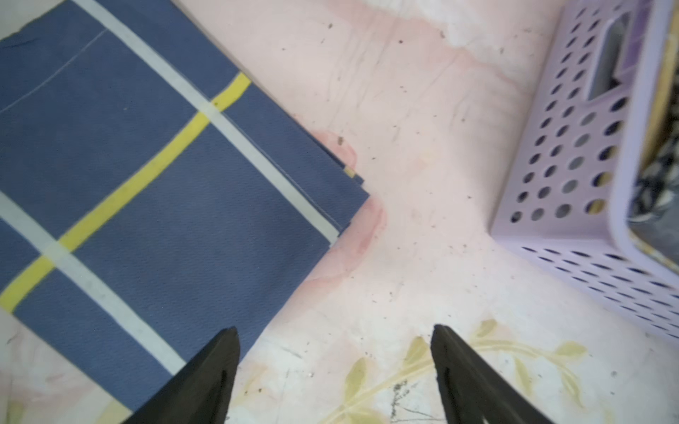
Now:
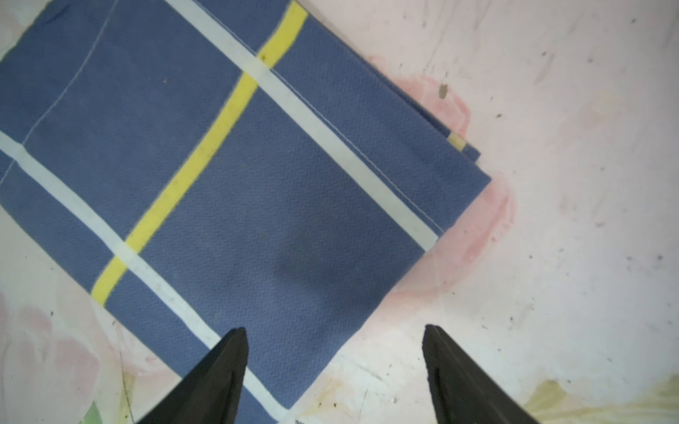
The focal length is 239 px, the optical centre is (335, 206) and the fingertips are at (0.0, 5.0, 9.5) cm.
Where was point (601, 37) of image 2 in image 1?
[421, 121]
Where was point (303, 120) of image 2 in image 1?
[244, 148]
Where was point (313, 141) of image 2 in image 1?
[251, 164]
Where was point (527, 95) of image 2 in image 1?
[388, 148]
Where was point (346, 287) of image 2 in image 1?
[272, 274]
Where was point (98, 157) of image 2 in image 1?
[41, 162]
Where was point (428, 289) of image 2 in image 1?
[335, 276]
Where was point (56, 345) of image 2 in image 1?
out of view
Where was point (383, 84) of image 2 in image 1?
[302, 131]
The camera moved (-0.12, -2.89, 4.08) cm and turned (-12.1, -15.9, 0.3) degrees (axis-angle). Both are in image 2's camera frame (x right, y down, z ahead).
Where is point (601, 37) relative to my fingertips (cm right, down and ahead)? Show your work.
In image 1: (421, 121)
Lens distortion: small
Without the rotation = (421, 121) rotated by (12.1, 15.9, -0.3) degrees = (523, 36)
Shift in x = 523 - 601 = -78 px
Pixels from centre = 523 - 335 = 188 px
Depth = (focal length · move right - pixels from centre · move ahead) / shift = (239 · (-0.12) - 188 · 4.08) / (-78) = (-28.68 - 767.04) / (-78) = -795.72 / (-78) = 10.2 cm
Right of the camera ≈ 11.4 cm
Down from the camera ≈ -6.8 cm
From the fingertips = (right, down, depth) - fingertips = (11.4, -6.8, 10.2) - (0.0, 5.0, 9.5) = (11.4, -11.8, 0.7) cm
Would the fingertips close on that exact spot? no
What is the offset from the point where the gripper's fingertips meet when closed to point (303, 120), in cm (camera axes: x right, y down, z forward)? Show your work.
In image 1: (244, 148)
Lens distortion: small
Without the rotation = (244, 148) rotated by (12.1, 15.9, -0.3) degrees = (310, 97)
Shift in y = 97 - 120 = -23 px
Pixels from centre = 97 - 206 = -109 px
Depth = (focal length · move down - pixels from centre · move ahead) / shift = (239 · (-2.89) - (-109) · 4.08) / (-23) = (-690.71 - (-444.72)) / (-23) = -245.99 / (-23) = 10.7 cm
Right of the camera ≈ -1.5 cm
Down from the camera ≈ -3.6 cm
From the fingertips = (right, down, depth) - fingertips = (-1.5, -3.6, 10.7) - (0.0, 5.0, 9.5) = (-1.5, -8.6, 1.2) cm
Would the fingertips close on that exact spot? no
